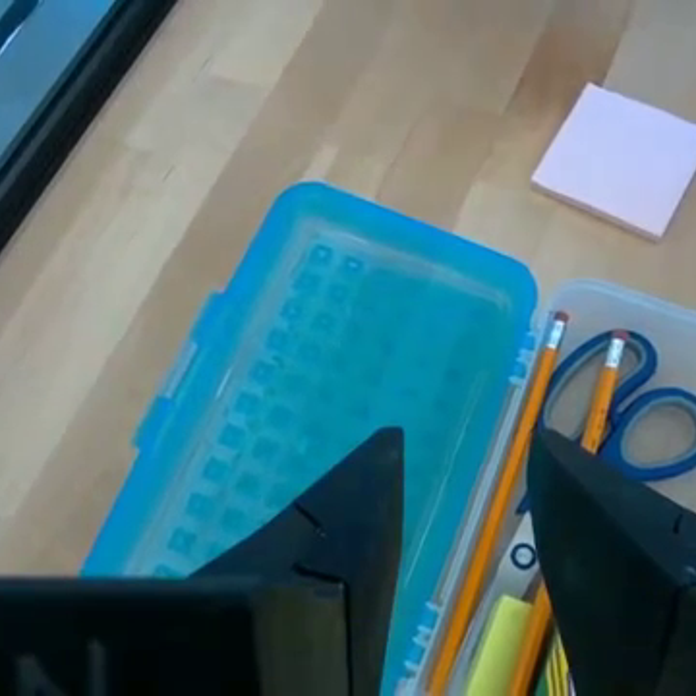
Question: Should a centred tool travel away from or towards the right side of the frame to grab the blue-handled scissors?
Answer: towards

Question: Compared with the left side of the image, does the right side show less or more of the blue-handled scissors?
Answer: more

